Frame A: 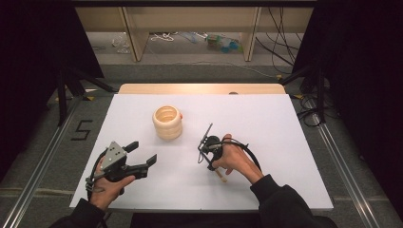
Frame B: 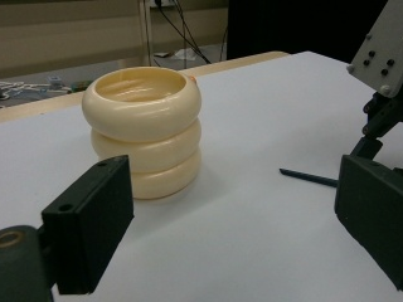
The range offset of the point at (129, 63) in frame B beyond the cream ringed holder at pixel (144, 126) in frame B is 62 inches.
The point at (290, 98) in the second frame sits 18 inches from the camera.
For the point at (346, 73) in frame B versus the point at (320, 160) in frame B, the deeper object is the point at (346, 73) in frame B.
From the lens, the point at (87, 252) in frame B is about 3 inches away.
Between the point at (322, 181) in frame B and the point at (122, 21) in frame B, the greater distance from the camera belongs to the point at (122, 21) in frame B.
